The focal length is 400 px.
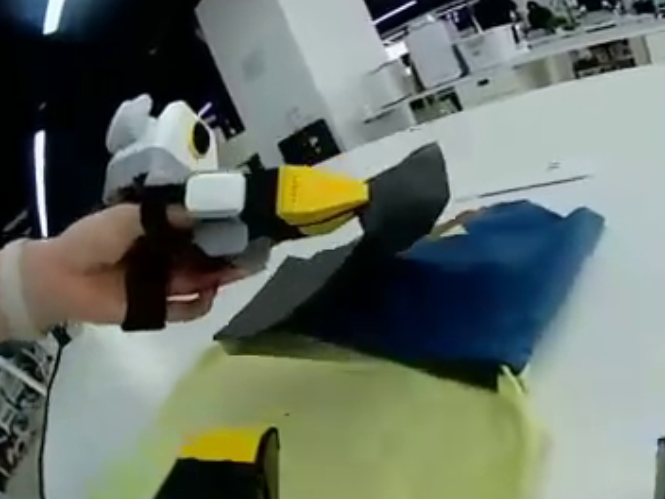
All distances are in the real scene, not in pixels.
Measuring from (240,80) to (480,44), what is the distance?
2.026 m

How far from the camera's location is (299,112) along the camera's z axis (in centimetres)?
288.6

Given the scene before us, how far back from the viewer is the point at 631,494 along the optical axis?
0.091 metres

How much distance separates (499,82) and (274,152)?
191.2cm

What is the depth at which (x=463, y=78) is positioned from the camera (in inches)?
82.05

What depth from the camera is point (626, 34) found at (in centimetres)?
143.4

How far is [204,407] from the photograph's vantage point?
0.309 meters

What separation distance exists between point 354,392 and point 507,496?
0.118 metres

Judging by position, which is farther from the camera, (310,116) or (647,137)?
(310,116)

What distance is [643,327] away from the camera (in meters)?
0.145

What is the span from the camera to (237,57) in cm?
304.3

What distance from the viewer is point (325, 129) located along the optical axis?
2.723 meters

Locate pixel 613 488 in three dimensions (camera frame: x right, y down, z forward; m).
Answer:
(0.092, 0.089, 0.098)

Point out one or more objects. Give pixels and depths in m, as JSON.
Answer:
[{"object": "yellow-green template", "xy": [346, 475], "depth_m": 0.174}]

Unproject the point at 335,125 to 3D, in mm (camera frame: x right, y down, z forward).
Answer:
(-11, -864, 2734)

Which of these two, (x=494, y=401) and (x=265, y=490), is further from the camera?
(x=494, y=401)

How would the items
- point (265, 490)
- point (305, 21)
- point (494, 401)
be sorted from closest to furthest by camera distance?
point (265, 490)
point (494, 401)
point (305, 21)

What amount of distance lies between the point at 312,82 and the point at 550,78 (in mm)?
1697
